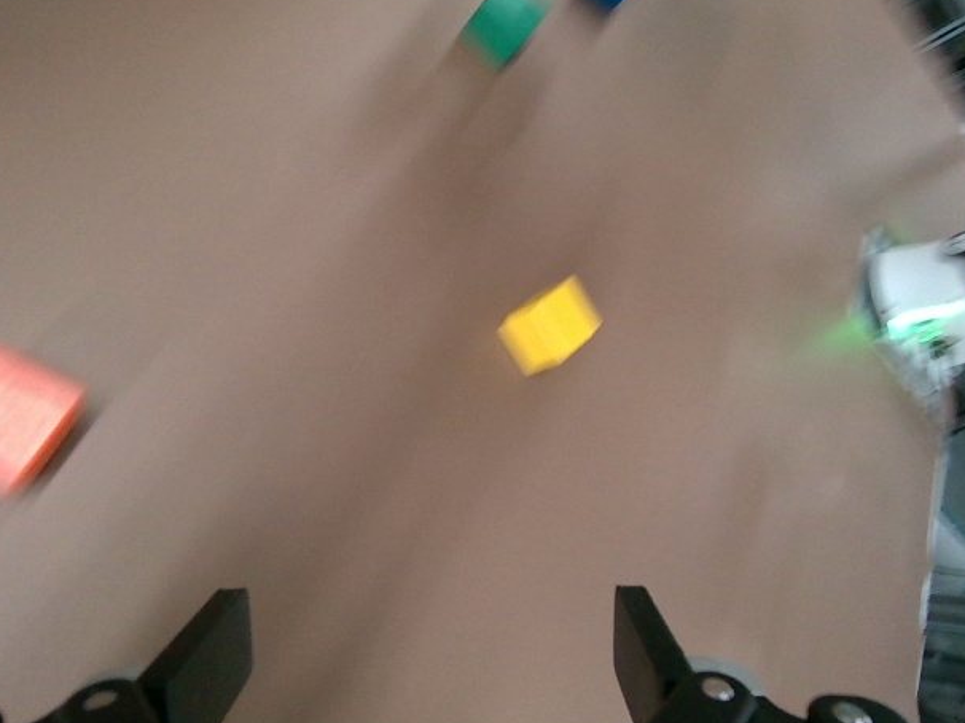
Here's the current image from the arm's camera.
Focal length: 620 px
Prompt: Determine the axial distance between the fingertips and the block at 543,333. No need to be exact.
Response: 33 cm

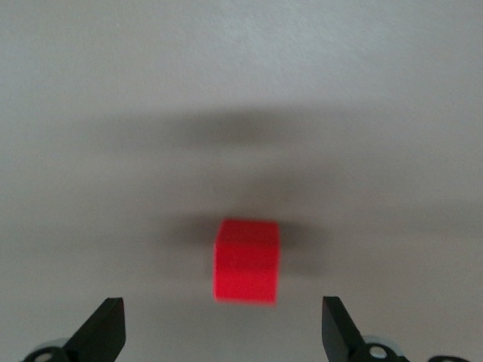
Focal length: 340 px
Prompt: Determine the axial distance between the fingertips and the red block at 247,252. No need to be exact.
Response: 9 cm

